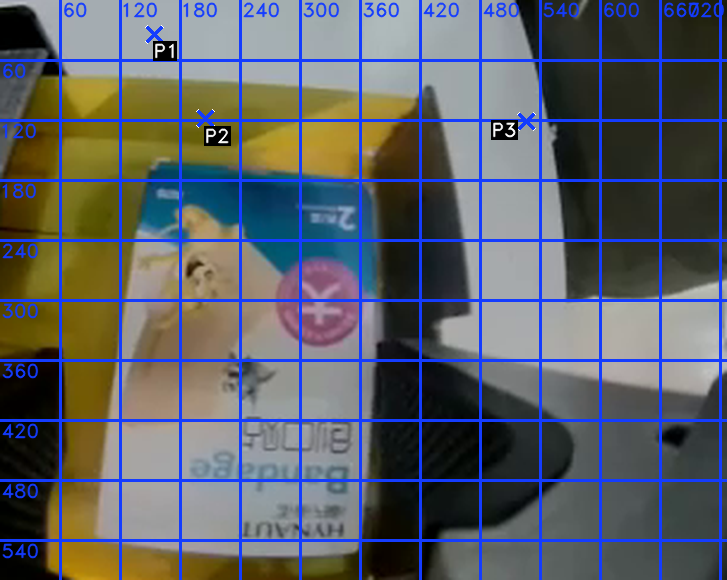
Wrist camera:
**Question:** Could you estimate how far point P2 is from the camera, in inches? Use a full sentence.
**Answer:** The depth of point P2 is 4.7 in.

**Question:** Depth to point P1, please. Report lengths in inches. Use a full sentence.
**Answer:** The range from the camera to point P1 is 5.5 in.

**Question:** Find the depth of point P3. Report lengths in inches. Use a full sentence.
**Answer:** The camera sees point P3 at a depth of 8.5 in.

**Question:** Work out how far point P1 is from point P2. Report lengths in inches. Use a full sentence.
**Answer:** Measured point to point, point P1 and point P2 are 3.4 in apart.

